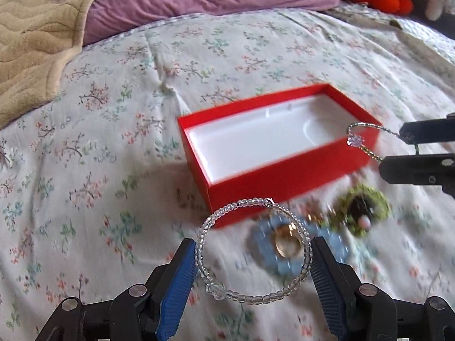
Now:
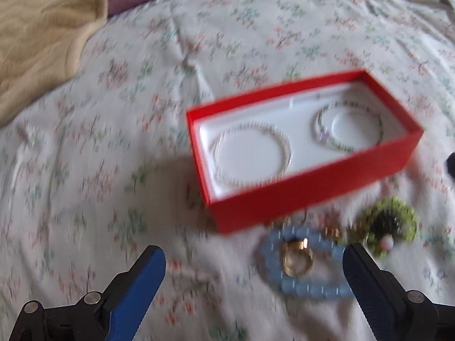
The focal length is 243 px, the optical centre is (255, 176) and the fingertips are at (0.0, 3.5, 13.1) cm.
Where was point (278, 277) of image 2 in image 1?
[273, 260]
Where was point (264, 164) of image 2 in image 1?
[250, 160]
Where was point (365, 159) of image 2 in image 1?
[335, 149]
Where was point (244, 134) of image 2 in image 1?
[229, 138]
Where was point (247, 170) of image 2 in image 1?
[235, 165]
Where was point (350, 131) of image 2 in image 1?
[320, 133]
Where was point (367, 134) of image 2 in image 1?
[334, 133]
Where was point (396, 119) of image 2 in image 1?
[357, 120]
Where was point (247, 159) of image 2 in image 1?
[234, 157]
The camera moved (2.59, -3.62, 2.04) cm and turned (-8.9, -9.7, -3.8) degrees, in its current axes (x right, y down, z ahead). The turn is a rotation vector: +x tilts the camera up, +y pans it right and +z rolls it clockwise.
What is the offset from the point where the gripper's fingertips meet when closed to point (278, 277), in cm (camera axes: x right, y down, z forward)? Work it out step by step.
In image 1: (273, 260)
Lens distortion: small
Without the rotation = (273, 260) rotated by (8.9, 9.7, 3.8) degrees = (309, 223)
Shift in y = 223 - 277 = -54 px
Pixels from centre = 223 - 176 = 47 px
Depth = (focal length * move down - pixels from centre * move ahead) / shift = (243 * (-3.62) - 47 * 2.04) / (-54) = (-879.66 - 95.88) / (-54) = -975.54 / (-54) = 18.1 cm
Right of the camera: about 1.8 cm
Down from the camera: about 8.1 cm
Offset = (right, down, depth) - fingertips = (1.8, 8.1, 18.1) - (0.0, 3.5, 13.1) = (1.8, 4.6, 5.0) cm
Between the fingers? no
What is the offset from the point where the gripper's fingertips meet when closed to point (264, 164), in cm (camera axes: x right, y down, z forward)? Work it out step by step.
In image 1: (250, 160)
Lens distortion: small
Without the rotation = (250, 160) rotated by (8.9, 9.7, 3.8) degrees = (294, 122)
Shift in y = 122 - 164 = -42 px
Pixels from centre = 122 - 176 = -54 px
Depth = (focal length * move down - pixels from centre * move ahead) / shift = (243 * (-3.62) - (-54) * 2.04) / (-42) = (-879.66 - (-110.16)) / (-42) = -769.5 / (-42) = 18.3 cm
Right of the camera = (x - centre x) * depth / focal length = (264 - 255) * 18.3 / 243 = 0.7 cm
Down from the camera = (y - centre y) * depth / focal length = (164 - 176) * 18.3 / 243 = -0.9 cm
Offset = (right, down, depth) - fingertips = (0.7, -0.9, 18.3) - (0.0, 3.5, 13.1) = (0.7, -4.4, 5.2) cm
Between the fingers? no
